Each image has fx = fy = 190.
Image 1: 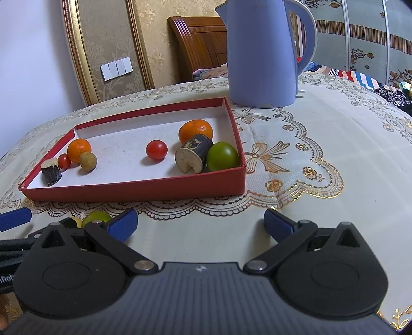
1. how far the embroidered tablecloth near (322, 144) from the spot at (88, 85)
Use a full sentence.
Measured in 3D, the distance from the embroidered tablecloth near (322, 144) to the spot at (88, 85) is 100.5 cm.
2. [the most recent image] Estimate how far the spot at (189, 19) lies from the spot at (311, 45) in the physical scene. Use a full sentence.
The distance separating the spot at (311, 45) and the spot at (189, 19) is roughly 108.4 cm.
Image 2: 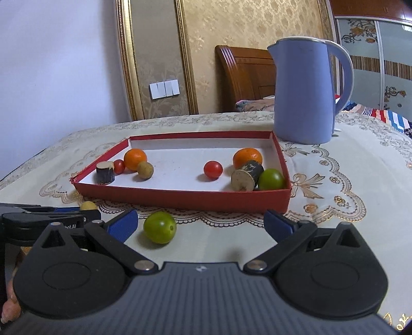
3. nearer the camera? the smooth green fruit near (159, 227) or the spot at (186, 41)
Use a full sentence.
Between the smooth green fruit near (159, 227) and the spot at (186, 41), the one more in the foreground is the smooth green fruit near (159, 227).
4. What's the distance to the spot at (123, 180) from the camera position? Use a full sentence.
From the lens, the spot at (123, 180) is about 31.7 cm away.
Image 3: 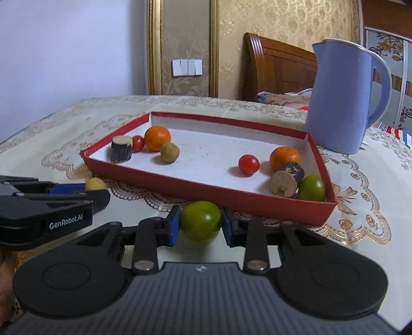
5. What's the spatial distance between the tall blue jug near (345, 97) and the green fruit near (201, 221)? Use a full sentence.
Between the tall blue jug near (345, 97) and the green fruit near (201, 221), the distance is 36.5 cm.
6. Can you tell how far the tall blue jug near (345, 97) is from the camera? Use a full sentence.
Relative to the camera, the tall blue jug near (345, 97) sits at a depth of 28.0 cm.
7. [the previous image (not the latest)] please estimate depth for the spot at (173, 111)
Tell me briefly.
The depth at the spot at (173, 111) is 111.7 cm.
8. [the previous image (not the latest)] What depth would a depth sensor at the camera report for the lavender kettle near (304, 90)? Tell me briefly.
The depth of the lavender kettle near (304, 90) is 33.4 cm.
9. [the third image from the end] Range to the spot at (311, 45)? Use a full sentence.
The z-distance from the camera to the spot at (311, 45) is 29.9 cm.
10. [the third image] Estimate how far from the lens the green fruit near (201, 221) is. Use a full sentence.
The estimated depth of the green fruit near (201, 221) from the camera is 12.5 cm.
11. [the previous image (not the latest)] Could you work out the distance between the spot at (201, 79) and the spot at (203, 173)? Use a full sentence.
From the spot at (201, 79) to the spot at (203, 173) it is 104.5 cm.
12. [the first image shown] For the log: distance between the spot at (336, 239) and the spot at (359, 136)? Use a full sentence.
The segment joining the spot at (336, 239) and the spot at (359, 136) has a length of 26.3 cm.
